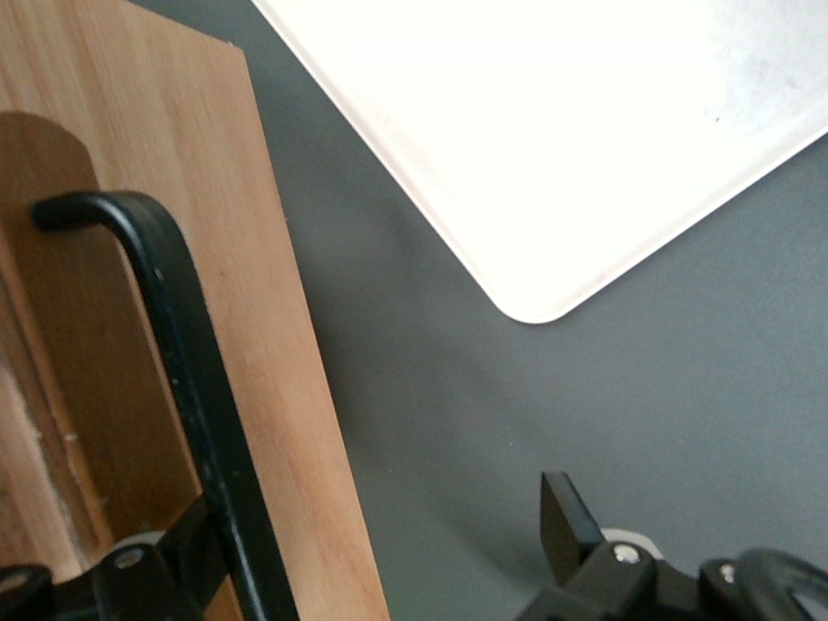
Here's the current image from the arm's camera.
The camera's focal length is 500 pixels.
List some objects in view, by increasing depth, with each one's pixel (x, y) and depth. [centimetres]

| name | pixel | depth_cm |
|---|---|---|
| wooden drawer | [106, 95] | 15.0 |
| white plastic tray | [554, 146] | 33.0 |

